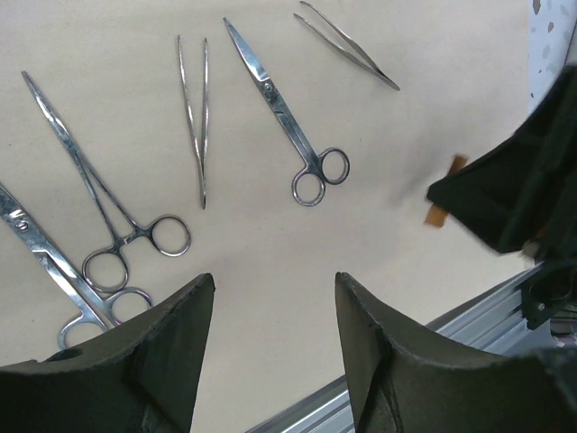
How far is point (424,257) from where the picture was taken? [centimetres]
Maybe 33.3 cm.
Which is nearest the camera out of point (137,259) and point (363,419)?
Pretty sure it's point (363,419).
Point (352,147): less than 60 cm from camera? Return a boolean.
true
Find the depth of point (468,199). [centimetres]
Estimated at 22.6 cm.
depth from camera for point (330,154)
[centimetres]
I'd say 26.5 cm.
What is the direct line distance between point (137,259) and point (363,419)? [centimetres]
About 17.1 cm apart.
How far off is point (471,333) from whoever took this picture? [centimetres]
I'd estimate 39.8 cm.
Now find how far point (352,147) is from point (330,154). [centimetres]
Around 2.0 cm.
